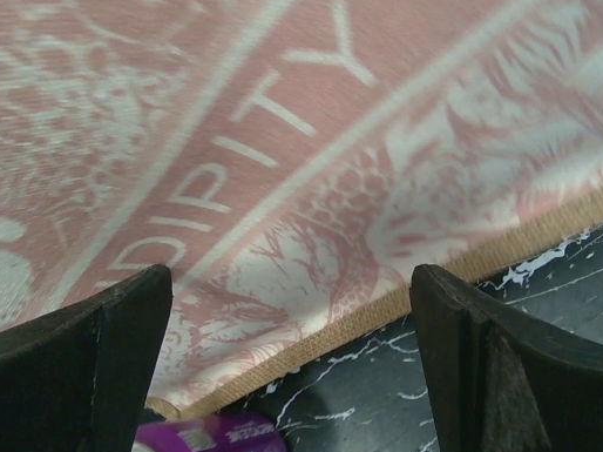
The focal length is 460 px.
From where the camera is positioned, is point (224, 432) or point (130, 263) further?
point (224, 432)

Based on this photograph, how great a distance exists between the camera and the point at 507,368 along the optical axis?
0.082 m

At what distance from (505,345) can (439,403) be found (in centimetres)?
4.6

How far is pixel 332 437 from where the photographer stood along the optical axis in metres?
0.293

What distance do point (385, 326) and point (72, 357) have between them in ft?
0.782

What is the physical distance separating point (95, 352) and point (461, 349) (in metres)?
0.079

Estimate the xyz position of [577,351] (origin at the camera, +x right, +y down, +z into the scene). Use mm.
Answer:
(47, 21, 76)

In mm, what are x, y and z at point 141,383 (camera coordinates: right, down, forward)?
(-42, 41, 122)

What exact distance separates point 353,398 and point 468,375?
20.9cm

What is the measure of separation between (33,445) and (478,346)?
82mm

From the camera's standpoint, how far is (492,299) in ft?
0.358

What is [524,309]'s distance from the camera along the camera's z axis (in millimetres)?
269

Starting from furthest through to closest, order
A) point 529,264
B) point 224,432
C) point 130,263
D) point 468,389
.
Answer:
1. point 529,264
2. point 224,432
3. point 130,263
4. point 468,389

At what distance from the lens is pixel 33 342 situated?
0.082 m

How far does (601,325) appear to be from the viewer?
9.88 inches

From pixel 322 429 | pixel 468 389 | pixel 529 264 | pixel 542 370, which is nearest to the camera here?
pixel 542 370

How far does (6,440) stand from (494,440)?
0.083 metres

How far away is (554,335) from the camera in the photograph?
0.283 feet

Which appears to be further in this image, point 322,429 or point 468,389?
point 322,429

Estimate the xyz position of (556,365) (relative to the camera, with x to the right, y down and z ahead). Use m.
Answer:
(0.038, 0.021, 0.067)

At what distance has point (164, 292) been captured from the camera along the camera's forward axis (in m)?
0.143

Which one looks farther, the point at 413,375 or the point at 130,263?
the point at 413,375

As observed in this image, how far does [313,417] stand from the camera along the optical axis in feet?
0.989
